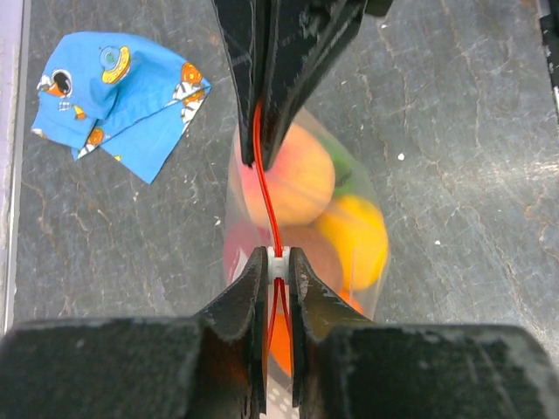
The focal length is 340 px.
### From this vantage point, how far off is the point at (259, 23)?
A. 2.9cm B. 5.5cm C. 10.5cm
C.

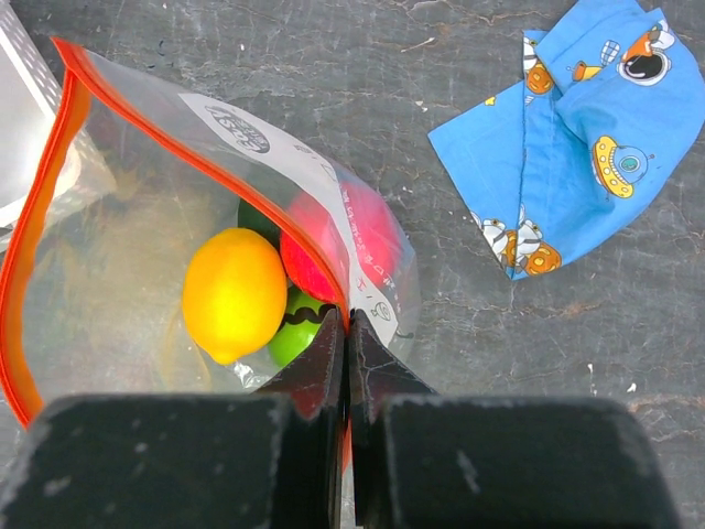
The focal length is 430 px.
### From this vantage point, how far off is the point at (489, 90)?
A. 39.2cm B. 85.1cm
A.

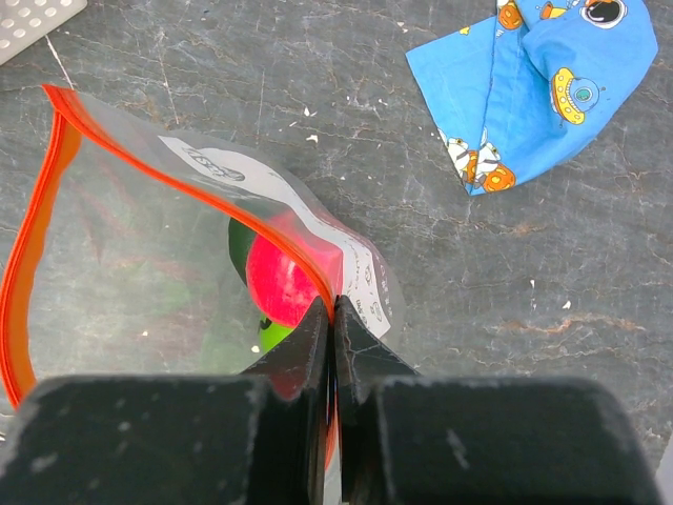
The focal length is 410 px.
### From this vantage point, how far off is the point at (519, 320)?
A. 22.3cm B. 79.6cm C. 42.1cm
C.

